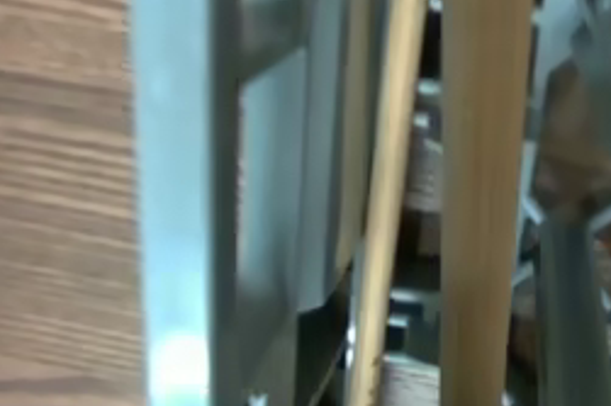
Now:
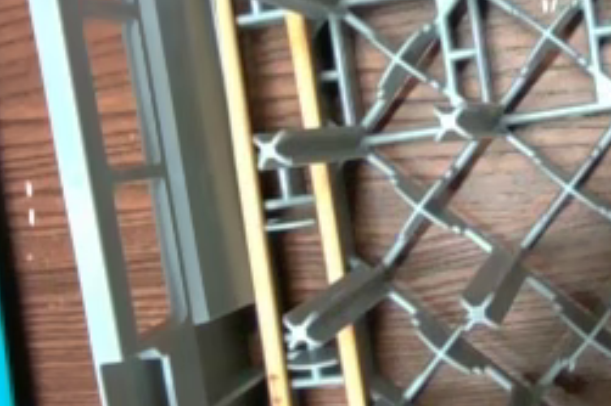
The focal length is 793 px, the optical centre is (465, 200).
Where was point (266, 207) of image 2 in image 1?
[419, 92]
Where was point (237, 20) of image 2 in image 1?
out of view
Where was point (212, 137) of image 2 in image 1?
out of view
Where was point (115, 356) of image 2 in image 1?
out of view
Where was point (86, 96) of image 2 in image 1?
out of view
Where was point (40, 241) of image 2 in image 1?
out of view
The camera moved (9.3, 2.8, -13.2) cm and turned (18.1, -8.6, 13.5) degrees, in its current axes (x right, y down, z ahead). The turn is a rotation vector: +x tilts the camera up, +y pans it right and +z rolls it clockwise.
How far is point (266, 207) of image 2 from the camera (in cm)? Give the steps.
Match in image 1: (419, 92)
Lens distortion: small
Corrected for the turn = (419, 92) rotated by (-18.1, 8.6, -13.5) degrees = (544, 343)
Parallax in x = 544 - 266 = 278 px
Pixels from centre = 544 - 465 = 79 px
Depth = (focal length × move right - pixels from centre × move ahead) / parallax = (793 × 9.3 - 79 × (-13.2)) / 278 = (7374.9 - (-1042.8)) / 278 = 8417.7 / 278 = 30.3 cm
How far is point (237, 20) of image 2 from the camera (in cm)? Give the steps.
Match in image 1: out of view, so can't triangulate
Estimated depth ≈ 29.9 cm
